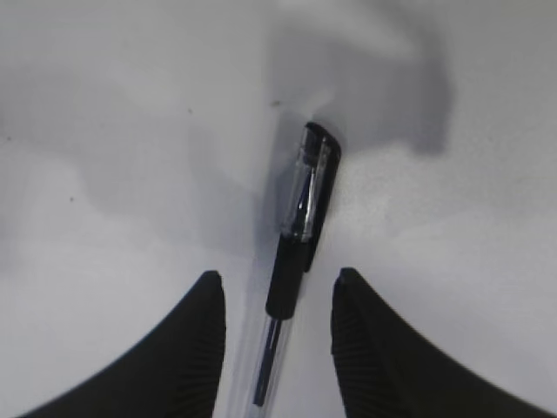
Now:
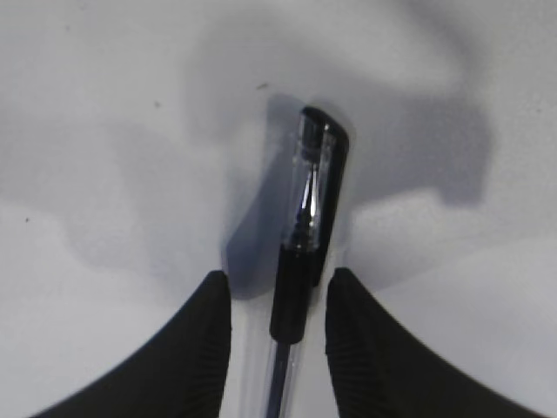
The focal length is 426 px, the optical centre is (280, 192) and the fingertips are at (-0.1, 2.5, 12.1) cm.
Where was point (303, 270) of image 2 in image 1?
[297, 256]
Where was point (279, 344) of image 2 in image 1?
[273, 319]
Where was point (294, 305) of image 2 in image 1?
[288, 287]
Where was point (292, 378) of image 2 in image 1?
[282, 353]
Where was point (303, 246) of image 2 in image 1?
[299, 235]
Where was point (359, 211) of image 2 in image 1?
[344, 210]
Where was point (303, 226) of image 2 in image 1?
[300, 218]
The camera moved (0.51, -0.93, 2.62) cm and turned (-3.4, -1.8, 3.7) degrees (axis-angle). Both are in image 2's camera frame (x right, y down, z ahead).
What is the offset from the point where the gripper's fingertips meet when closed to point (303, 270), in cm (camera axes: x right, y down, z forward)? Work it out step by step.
In image 1: (297, 256)
Lens distortion: small
Without the rotation = (297, 256) rotated by (3.4, 1.8, -3.7) degrees = (314, 229)
Parallax in y = 229 − 270 = -41 px
Pixels from centre = 229 − 192 = 37 px
Depth = (focal length × move down − pixels from centre × move ahead) / parallax = (426 × (-0.93) − 37 × 2.62) / (-41) = (-396.18 − 96.94) / (-41) = -493.12 / (-41) = 12.0 cm
Right of the camera = (x − centre x) × depth / focal length = (303 − 280) × 12.0 / 426 = 0.6 cm
Down from the camera = (y − centre y) × depth / focal length = (270 − 192) × 12.0 / 426 = 2.2 cm
Offset = (right, down, depth) − fingertips = (0.6, 2.2, 12.0) − (-0.1, 2.5, 12.1) = (0.7, -0.3, -0.1) cm
Is that point where the fingertips would close? yes
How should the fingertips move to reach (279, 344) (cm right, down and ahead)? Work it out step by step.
In image 1: (273, 319)
Lens distortion: small
Without the rotation = (273, 319) rotated by (3.4, 1.8, -3.7) degrees = (294, 292)
Parallax in y = 292 − 344 = -52 px
Pixels from centre = 292 − 192 = 100 px
Depth = (focal length × move down − pixels from centre × move ahead) / parallax = (426 × (-0.93) − 100 × 2.62) / (-52) = (-396.18 − 262) / (-52) = -658.18 / (-52) = 12.7 cm
Right of the camera = (x − centre x) × depth / focal length = (279 − 280) × 12.7 / 426 = 0.0 cm
Down from the camera = (y − centre y) × depth / focal length = (344 − 192) × 12.7 / 426 = 4.5 cm
Offset = (right, down, depth) − fingertips = (0.0, 4.5, 12.7) − (-0.1, 2.5, 12.1) = (0.1, 2.0, 0.6) cm
Is that point where the fingertips would close? no
